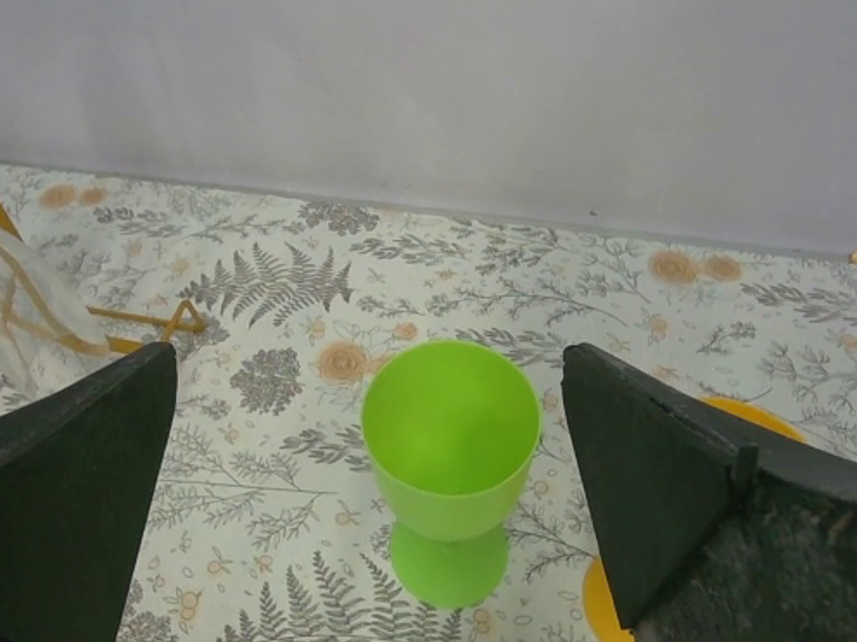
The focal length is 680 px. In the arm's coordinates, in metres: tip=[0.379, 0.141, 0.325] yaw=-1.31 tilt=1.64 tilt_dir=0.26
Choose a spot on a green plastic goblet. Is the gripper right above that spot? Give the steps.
Green plastic goblet: at (451, 415)
Spot straight below the gripper: below the image
Offset right in the image ≈ 0.023 m
Offset up in the image ≈ 0.108 m
Image right, in the arm's axes = (cos(yaw), sin(yaw)) = (cos(-1.31), sin(-1.31)) = (0.258, -0.966)
Image up, in the arm's axes = (-sin(yaw), cos(yaw)) = (0.966, 0.258)
Move = offset right * image right + offset up * image up = 0.023 * (0.258, -0.966) + 0.108 * (0.966, 0.258) = (0.110, 0.006) m
Target = tip + move = (0.379, 0.141) + (0.110, 0.006) = (0.489, 0.147) m
Distance to move = sqrt(0.110^2 + 0.006^2) = 0.110 m
Lined up (within 0.02 m)? 0.110 >= 0.02, so no
